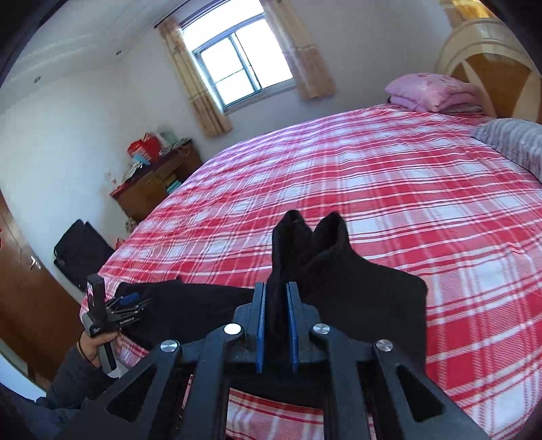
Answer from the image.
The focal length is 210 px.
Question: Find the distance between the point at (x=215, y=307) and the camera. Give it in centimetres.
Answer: 31.5 centimetres

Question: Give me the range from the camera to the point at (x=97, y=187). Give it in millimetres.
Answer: 1722 millimetres

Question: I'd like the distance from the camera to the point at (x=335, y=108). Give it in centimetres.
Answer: 185.1 centimetres

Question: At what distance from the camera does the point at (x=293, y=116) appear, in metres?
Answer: 2.045 metres

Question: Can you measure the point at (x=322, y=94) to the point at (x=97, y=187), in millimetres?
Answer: 2662 millimetres

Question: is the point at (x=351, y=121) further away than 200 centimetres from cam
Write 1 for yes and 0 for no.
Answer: 0

